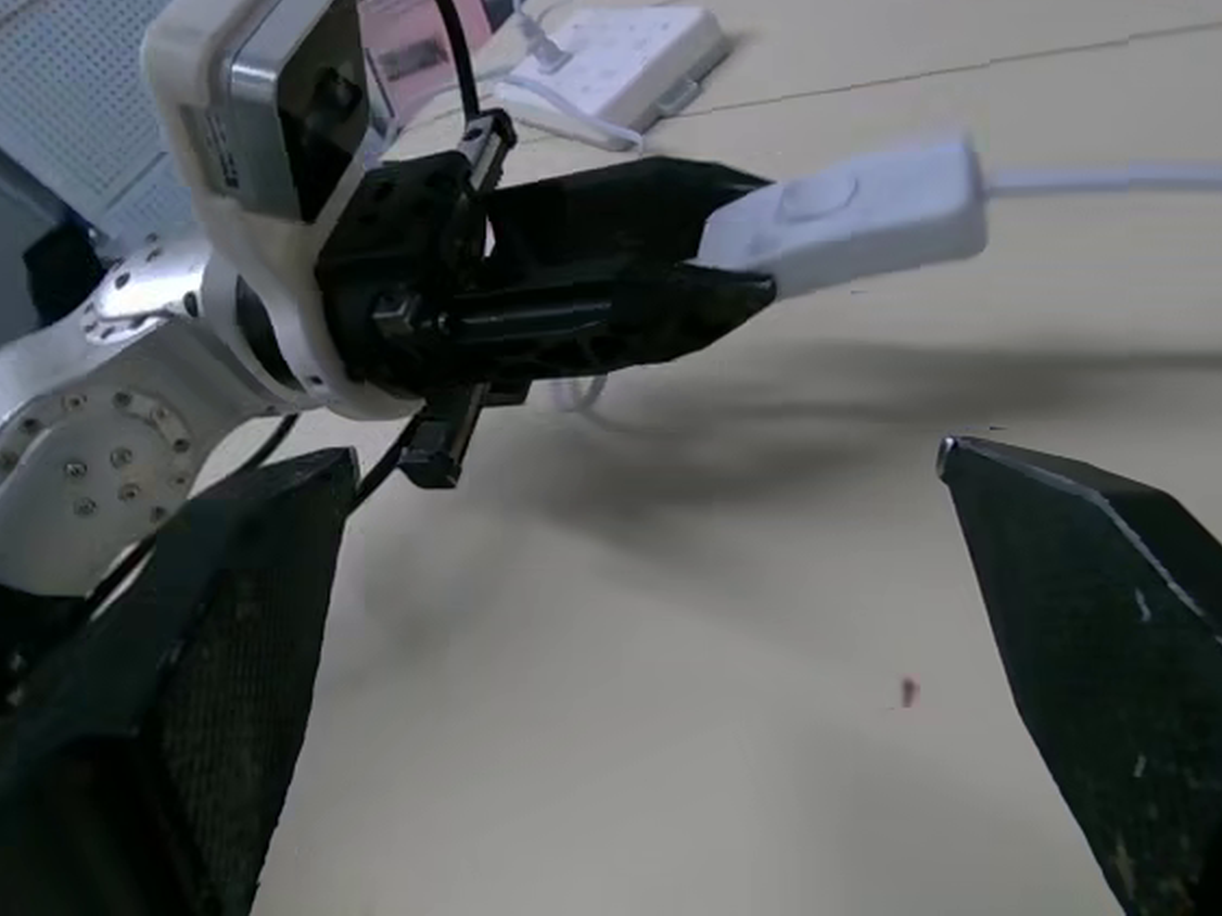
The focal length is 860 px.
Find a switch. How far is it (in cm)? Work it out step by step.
Location: (854, 218)
Endpoints: (698, 254), (986, 189)
Span in the image = √((986 - 698)² + (254 - 189)²) = 295 px
Physical span ≈ 5.6 cm
Depth = focal length × physical span / span in the image = 860 × 5.6 / 295 = 16.3 cm
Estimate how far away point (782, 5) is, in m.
0.452
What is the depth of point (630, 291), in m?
0.172
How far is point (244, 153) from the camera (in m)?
0.163
